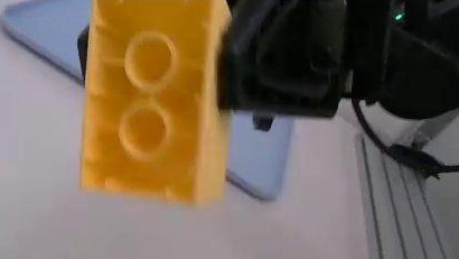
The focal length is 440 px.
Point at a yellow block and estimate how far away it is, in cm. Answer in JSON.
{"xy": [157, 131], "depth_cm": 10.1}
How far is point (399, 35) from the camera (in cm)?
21.9
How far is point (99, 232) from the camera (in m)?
0.35
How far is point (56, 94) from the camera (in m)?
0.45
